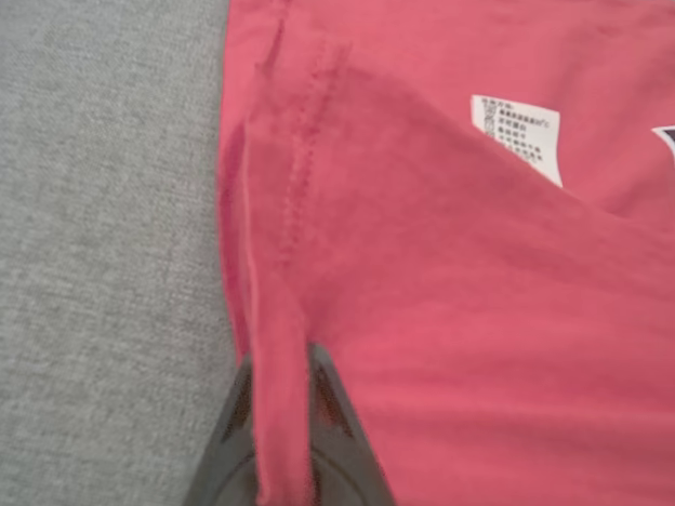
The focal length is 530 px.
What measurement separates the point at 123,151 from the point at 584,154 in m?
0.131

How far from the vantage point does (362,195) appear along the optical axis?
120 mm

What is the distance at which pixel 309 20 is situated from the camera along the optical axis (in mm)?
163

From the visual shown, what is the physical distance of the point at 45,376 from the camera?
8.7cm

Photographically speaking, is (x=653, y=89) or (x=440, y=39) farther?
(x=653, y=89)

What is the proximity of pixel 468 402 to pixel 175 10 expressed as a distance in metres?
0.134

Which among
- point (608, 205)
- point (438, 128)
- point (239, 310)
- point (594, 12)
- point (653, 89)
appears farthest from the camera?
point (594, 12)

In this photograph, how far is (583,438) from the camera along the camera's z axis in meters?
0.106

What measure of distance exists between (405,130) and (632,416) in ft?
0.258

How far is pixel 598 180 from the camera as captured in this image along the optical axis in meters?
0.162

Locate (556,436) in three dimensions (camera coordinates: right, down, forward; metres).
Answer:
(0.043, 0.036, 0.105)

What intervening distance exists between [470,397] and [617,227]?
0.067 m

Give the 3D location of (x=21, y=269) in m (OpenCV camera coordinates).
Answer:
(-0.061, 0.003, 0.096)

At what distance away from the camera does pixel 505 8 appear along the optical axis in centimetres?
21.0

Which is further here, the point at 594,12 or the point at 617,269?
the point at 594,12

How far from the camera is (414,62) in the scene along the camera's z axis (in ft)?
0.554

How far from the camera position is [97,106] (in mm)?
125

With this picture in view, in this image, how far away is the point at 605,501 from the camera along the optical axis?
0.102 metres

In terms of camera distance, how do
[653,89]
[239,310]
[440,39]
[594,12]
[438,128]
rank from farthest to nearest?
[594,12] → [653,89] → [440,39] → [438,128] → [239,310]

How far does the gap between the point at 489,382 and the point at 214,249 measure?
0.063 m

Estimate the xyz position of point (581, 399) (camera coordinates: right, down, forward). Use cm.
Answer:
(5.1, 3.1, 11.2)

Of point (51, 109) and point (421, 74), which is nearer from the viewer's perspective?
point (51, 109)

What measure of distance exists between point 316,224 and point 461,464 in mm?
55
